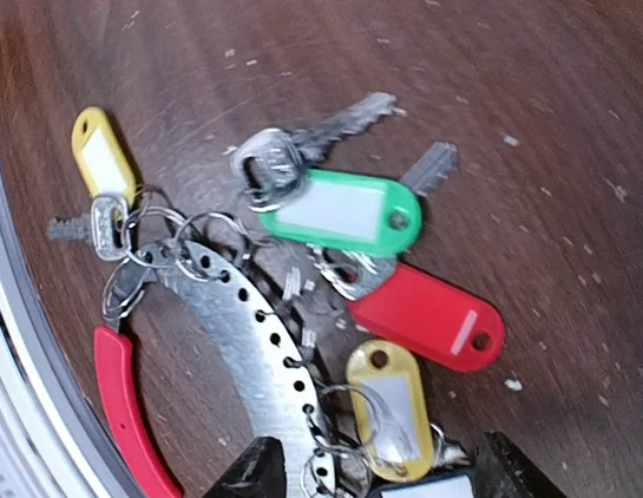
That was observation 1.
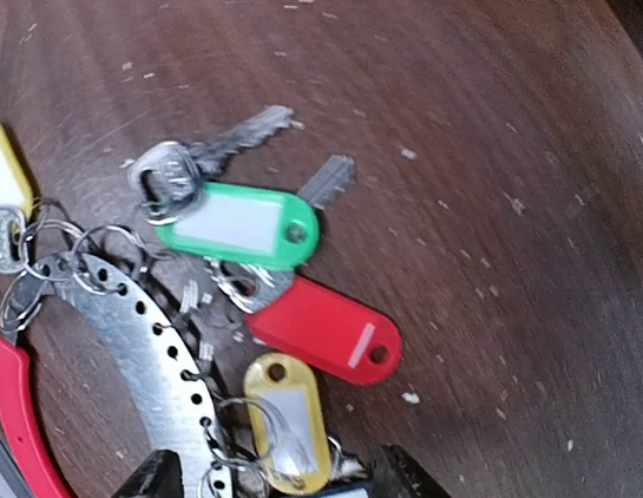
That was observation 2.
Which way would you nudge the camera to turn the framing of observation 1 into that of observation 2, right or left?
right
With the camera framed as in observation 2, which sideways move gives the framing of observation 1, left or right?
left
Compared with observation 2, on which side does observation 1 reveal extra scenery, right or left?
left
